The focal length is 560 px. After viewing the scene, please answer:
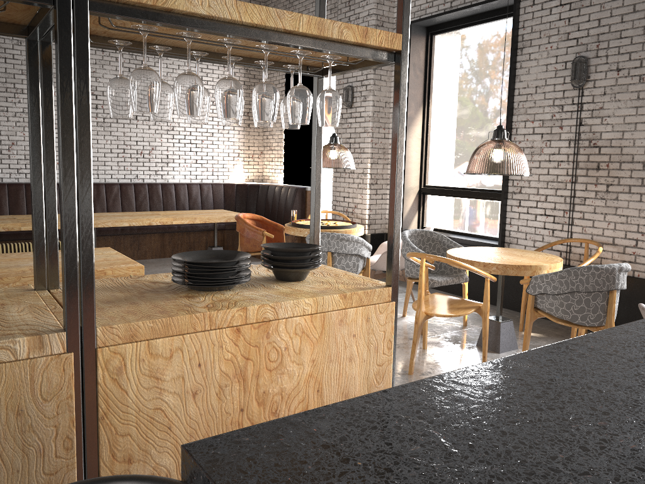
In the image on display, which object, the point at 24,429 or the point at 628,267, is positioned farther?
the point at 628,267

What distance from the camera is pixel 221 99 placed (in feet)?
6.33

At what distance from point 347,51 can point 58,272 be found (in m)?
1.35

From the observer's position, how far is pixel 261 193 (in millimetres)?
9595

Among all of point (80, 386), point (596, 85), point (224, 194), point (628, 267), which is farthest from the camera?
point (224, 194)

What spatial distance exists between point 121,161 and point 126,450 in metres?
8.08

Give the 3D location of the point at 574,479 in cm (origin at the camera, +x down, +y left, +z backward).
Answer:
(37, -37, -82)

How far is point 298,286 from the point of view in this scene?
2237 mm

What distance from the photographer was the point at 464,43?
6.86 m

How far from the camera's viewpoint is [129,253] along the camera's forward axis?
27.5 feet

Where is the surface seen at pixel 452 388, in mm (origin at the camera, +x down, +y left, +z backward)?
(324, -267, -1147)

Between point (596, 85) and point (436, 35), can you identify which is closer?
point (596, 85)

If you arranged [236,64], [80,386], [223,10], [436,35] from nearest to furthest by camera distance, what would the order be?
[80,386] → [223,10] → [236,64] → [436,35]

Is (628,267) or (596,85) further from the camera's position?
(596,85)

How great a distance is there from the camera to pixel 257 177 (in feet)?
34.7

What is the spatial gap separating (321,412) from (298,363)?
104 centimetres

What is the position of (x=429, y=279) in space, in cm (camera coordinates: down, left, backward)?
(44, -97, -504)

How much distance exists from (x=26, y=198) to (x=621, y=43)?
760 centimetres

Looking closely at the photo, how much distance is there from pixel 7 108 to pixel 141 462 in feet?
26.1

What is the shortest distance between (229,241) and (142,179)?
1.80 meters

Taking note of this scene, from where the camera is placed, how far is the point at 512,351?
15.4ft

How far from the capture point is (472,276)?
6490 mm

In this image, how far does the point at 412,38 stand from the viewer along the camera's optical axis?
7.11m
